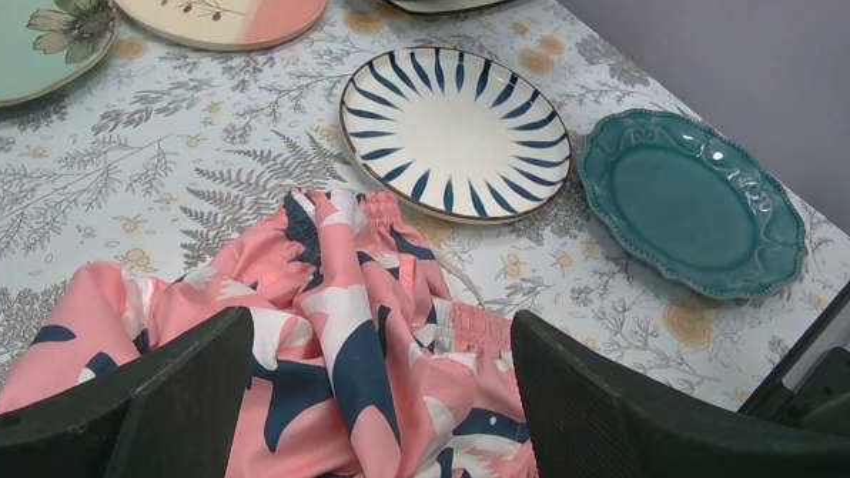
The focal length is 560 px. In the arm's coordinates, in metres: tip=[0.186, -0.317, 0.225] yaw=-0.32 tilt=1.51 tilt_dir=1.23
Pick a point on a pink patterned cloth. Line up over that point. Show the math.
Pink patterned cloth: pixel (382, 471)
Going straight down, the gripper lands at: (318, 454)
Error right in the image ≈ 0.022 m
Error up in the image ≈ -0.014 m
Image right, in the arm's axes = (cos(yaw), sin(yaw)) = (cos(-0.32), sin(-0.32)) = (0.949, -0.315)
Image up, in the arm's axes = (-sin(yaw), cos(yaw)) = (0.315, 0.949)
Move = error right × image right + error up × image up = 0.022 × (0.949, -0.315) + (-0.014) × (0.315, 0.949) = (0.016, -0.020) m
New position = tip + move = (0.186, -0.317) + (0.016, -0.020) = (0.202, -0.337) m
Length of the move = √(0.016² + (-0.020)²) = 0.026 m
Lined up to begin with (within 0.02 m)? 0.026 ≥ 0.02, so no
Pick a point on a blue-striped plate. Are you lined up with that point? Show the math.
Blue-striped plate: pixel (442, 121)
Going straight down, the gripper lands at: (318, 454)
Error right in the image ≈ 0.095 m
Error up in the image ≈ 0.310 m
Image right, in the arm's axes = (cos(yaw), sin(yaw)) = (cos(-0.32), sin(-0.32)) = (0.949, -0.315)
Image up, in the arm's axes = (-sin(yaw), cos(yaw)) = (0.315, 0.949)
Move = error right × image right + error up × image up = 0.095 × (0.949, -0.315) + 0.310 × (0.315, 0.949) = (0.188, 0.264) m
New position = tip + move = (0.186, -0.317) + (0.188, 0.264) = (0.374, -0.053) m
Length of the move = √(0.188² + 0.264²) = 0.324 m
Lined up (within 0.02 m)? 0.324 ≥ 0.02, so no
